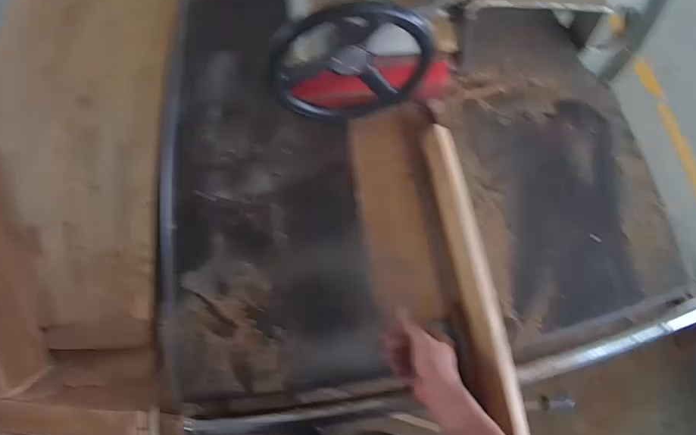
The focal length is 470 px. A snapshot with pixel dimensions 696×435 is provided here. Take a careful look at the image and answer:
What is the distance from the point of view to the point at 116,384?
61.3 cm

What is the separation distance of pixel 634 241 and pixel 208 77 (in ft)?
2.676

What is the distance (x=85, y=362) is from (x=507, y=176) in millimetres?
728

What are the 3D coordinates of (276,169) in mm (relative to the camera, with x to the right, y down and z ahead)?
(-115, -75, 734)

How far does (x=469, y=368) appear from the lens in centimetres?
59.1

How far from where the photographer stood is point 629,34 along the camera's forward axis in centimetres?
89.3

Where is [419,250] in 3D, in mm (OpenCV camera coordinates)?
(103, 48, 675)

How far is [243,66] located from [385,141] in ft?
1.020

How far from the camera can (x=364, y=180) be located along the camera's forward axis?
71.8 cm

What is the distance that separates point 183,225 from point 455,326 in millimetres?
426

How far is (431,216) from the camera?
688 millimetres

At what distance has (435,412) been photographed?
1.725ft

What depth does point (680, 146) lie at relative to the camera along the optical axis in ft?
6.395

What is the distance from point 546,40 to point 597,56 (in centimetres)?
15.3

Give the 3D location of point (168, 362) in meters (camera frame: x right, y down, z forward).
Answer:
(-0.265, 0.212, 0.624)

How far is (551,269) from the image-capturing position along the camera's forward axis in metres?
0.676

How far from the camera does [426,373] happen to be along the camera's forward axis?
550mm

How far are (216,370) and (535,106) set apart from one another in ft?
2.300
